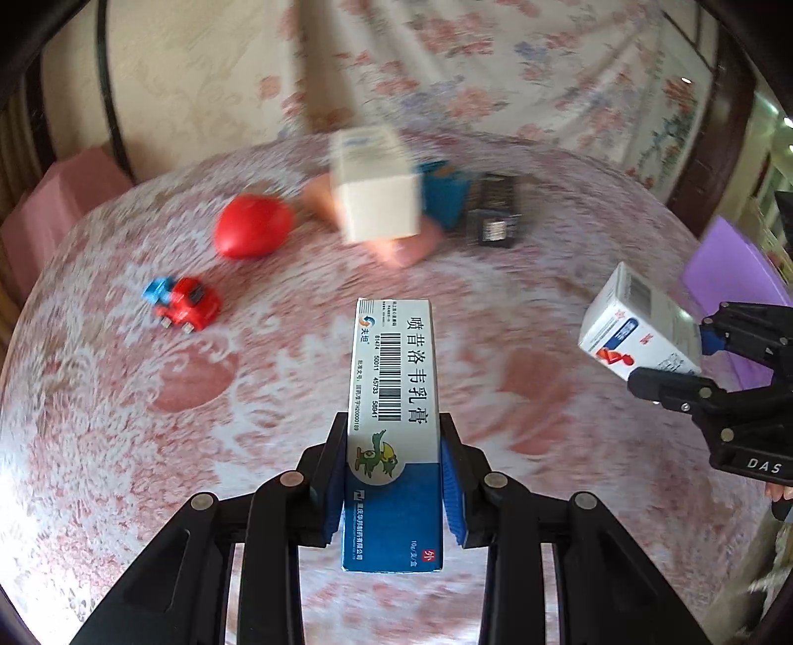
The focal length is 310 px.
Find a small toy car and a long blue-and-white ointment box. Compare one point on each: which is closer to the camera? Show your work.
Small toy car: at (188, 303), depth ≈ 17.5 cm
Long blue-and-white ointment box: at (392, 478), depth ≈ 9.4 cm
Depths: 9.4 < 17.5
Answer: long blue-and-white ointment box
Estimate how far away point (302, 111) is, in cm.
47.7
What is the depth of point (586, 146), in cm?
72.2
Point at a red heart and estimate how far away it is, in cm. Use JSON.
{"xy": [254, 225], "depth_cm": 20.6}
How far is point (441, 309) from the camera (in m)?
0.211
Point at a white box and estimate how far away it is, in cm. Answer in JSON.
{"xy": [375, 182], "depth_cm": 16.5}
